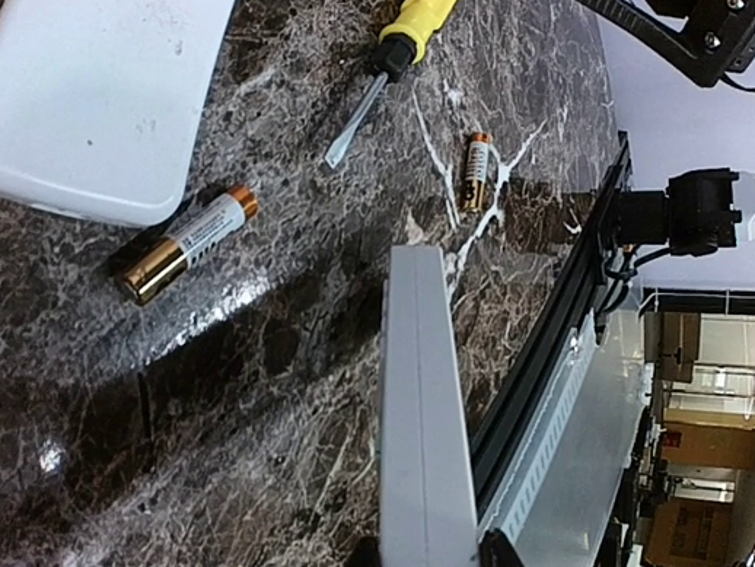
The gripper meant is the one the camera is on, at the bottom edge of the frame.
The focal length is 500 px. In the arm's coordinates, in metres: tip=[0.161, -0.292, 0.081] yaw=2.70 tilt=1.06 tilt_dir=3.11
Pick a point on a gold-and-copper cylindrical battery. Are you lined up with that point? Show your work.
Gold-and-copper cylindrical battery: pixel (181, 249)
Where the gripper would land, going straight down: (218, 471)
Offset right in the image ≈ -0.012 m
Offset up in the image ≈ 0.063 m
Image right, in the arm's axes = (cos(yaw), sin(yaw)) = (cos(2.70), sin(2.70)) = (-0.904, 0.427)
Image up, in the arm's axes = (-sin(yaw), cos(yaw)) = (-0.427, -0.904)
Move = offset right × image right + offset up × image up = -0.012 × (-0.904, 0.427) + 0.063 × (-0.427, -0.904) = (-0.016, -0.062) m
Goal = tip + move = (0.161, -0.292) + (-0.016, -0.062) = (0.145, -0.354) m
Length of the move = √((-0.016)² + (-0.062)²) = 0.064 m
Lined up (within 0.02 m)? 0.064 ≥ 0.02, so no
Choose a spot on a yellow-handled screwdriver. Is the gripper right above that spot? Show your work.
Yellow-handled screwdriver: pixel (430, 2)
Where the gripper would land, going straight down: (218, 471)
Offset right in the image ≈ 0.094 m
Offset up in the image ≈ 0.169 m
Image right, in the arm's axes = (cos(yaw), sin(yaw)) = (cos(2.70), sin(2.70)) = (-0.904, 0.427)
Image up, in the arm's axes = (-sin(yaw), cos(yaw)) = (-0.427, -0.904)
Move = offset right × image right + offset up × image up = 0.094 × (-0.904, 0.427) + 0.169 × (-0.427, -0.904) = (-0.157, -0.113) m
Goal = tip + move = (0.161, -0.292) + (-0.157, -0.113) = (0.004, -0.405) m
Length of the move = √((-0.157)² + (-0.113)²) = 0.193 m
Lined up (within 0.02 m)? 0.193 ≥ 0.02, so no
